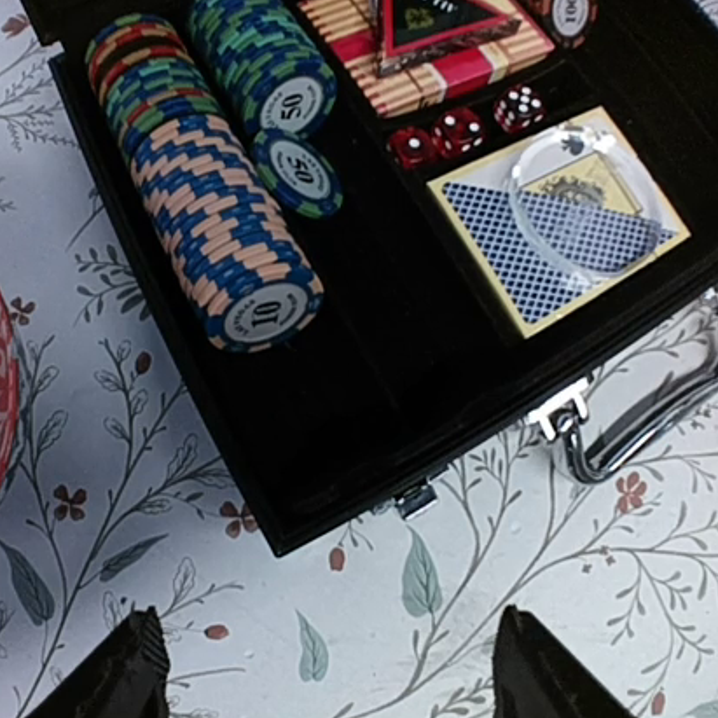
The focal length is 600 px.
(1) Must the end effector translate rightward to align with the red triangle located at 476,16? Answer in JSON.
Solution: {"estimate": true}
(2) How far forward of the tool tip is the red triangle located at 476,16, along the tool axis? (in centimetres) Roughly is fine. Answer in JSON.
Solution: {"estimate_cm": 19}
